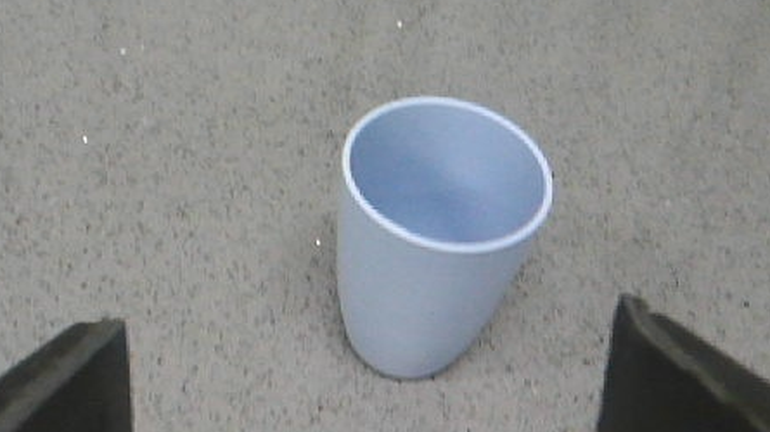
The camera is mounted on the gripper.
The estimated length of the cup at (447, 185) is 4.5 inches.
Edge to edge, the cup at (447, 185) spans 2.9 inches.
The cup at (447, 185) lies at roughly 14.3 inches from the camera.
